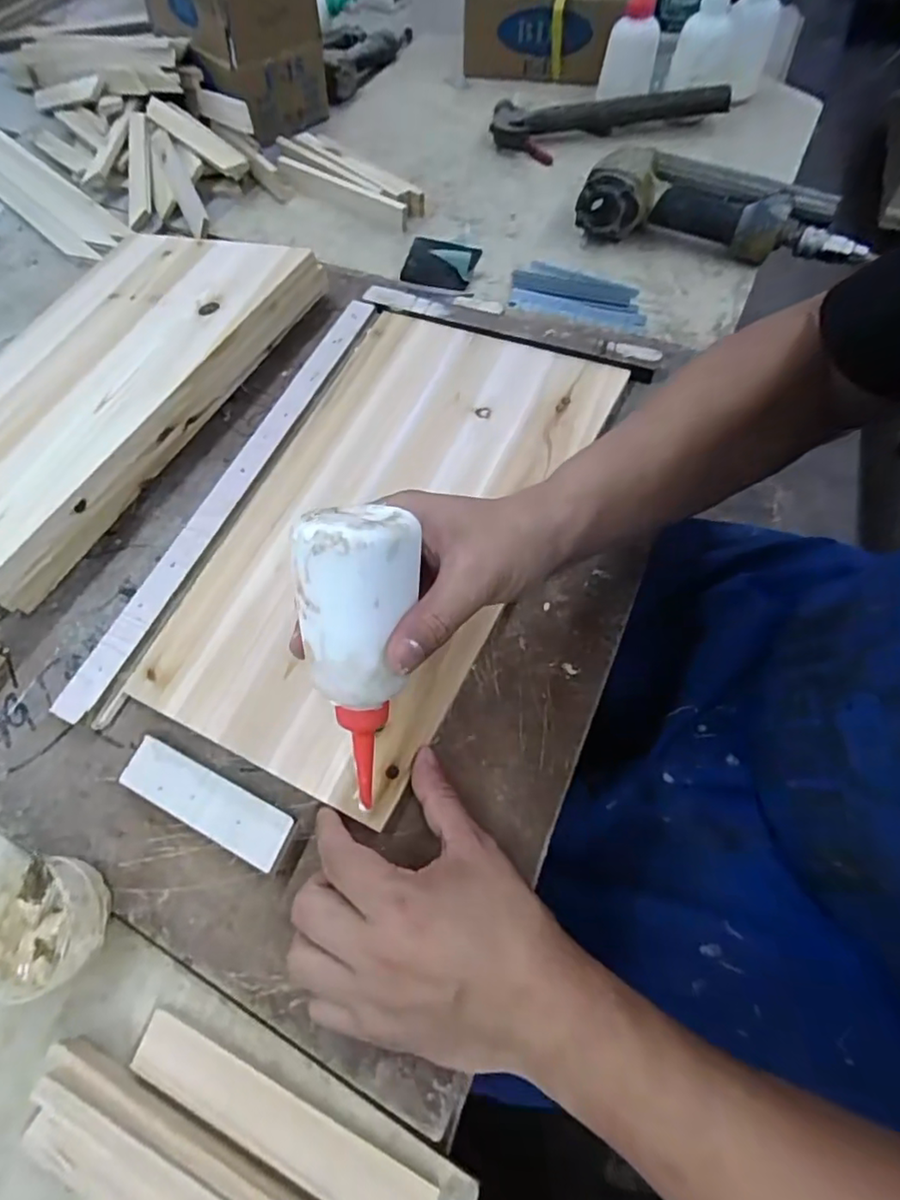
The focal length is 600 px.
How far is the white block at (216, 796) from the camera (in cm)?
35.9
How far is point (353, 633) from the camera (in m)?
0.283
